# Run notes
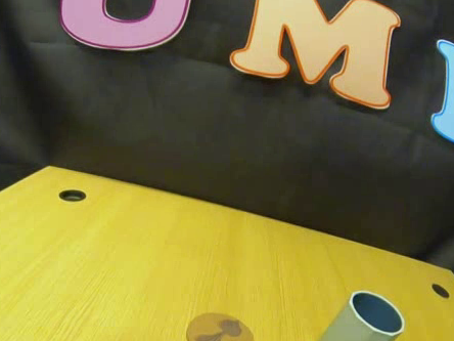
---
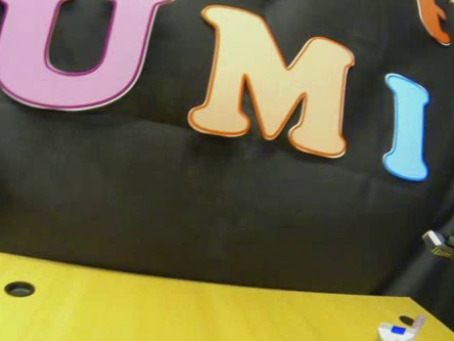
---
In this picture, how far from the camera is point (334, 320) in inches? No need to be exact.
22 inches
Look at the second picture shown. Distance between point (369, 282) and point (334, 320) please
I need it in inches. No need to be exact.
9 inches
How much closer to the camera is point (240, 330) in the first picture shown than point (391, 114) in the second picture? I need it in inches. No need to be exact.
15 inches
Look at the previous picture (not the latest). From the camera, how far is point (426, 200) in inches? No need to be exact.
26 inches
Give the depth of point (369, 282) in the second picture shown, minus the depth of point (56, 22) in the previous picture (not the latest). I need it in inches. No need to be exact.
7 inches
